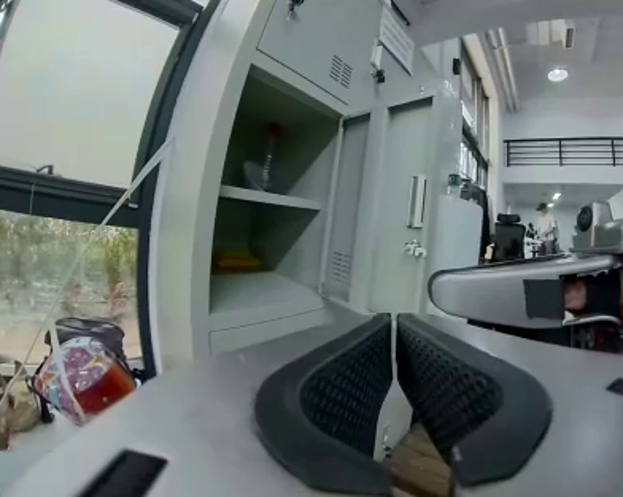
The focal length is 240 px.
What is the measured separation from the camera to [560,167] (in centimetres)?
353.6

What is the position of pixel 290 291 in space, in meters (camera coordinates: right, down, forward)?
(-0.049, 0.097, 0.566)

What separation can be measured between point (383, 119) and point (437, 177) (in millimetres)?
164

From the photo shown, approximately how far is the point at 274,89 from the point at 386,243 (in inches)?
14.92

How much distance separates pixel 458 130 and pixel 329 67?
1.031 metres

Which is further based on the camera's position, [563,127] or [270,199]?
[563,127]

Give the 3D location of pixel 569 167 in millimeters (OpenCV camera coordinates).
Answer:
(6071, -1695, 3350)

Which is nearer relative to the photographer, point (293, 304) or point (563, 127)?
point (293, 304)

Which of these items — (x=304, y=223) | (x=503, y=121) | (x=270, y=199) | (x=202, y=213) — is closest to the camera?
(x=202, y=213)

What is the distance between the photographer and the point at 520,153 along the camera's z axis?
4.247m

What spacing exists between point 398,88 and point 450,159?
1.771 ft

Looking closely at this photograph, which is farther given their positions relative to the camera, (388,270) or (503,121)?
(503,121)

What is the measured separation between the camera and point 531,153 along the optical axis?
4.029 m

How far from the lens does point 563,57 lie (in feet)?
6.880

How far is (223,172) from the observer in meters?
0.699

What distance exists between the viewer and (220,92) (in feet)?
1.129

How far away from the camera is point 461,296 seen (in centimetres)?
11.6

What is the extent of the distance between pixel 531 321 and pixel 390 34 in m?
0.850

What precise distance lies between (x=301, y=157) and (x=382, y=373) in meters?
0.630

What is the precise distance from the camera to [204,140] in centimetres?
36.7

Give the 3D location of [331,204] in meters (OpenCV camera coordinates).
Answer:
(0.041, -0.097, 0.525)

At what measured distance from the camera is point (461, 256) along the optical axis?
1040mm

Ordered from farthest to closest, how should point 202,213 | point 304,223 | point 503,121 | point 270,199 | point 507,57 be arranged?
1. point 503,121
2. point 507,57
3. point 304,223
4. point 270,199
5. point 202,213
